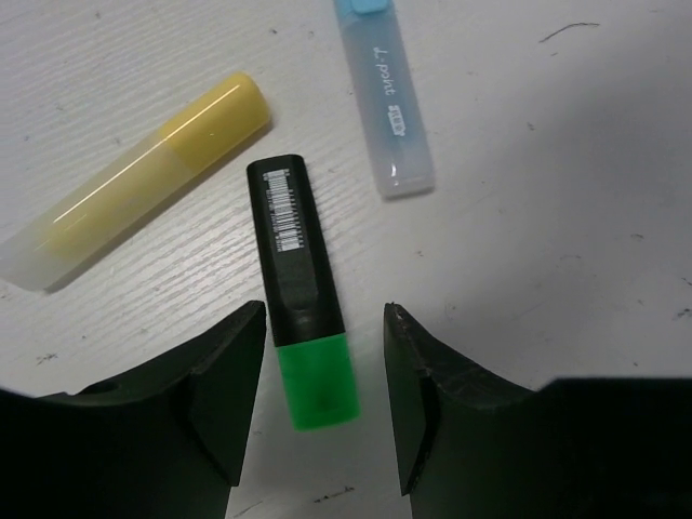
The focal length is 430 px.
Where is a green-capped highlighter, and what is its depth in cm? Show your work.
Position in the image: (306, 319)
Opposite edges: (272, 158), (328, 425)
Size in pixels = √((328 − 272)² + (425 − 158)²) = 273 px
Physical size ≈ 10.4 cm
Depth = focal length × physical size / size in pixels = 430 × 10.4 / 273 = 16.4 cm
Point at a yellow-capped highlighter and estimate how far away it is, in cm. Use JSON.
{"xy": [214, 123], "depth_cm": 16.2}
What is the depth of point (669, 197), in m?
0.183
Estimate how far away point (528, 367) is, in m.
0.174
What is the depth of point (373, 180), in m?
0.178
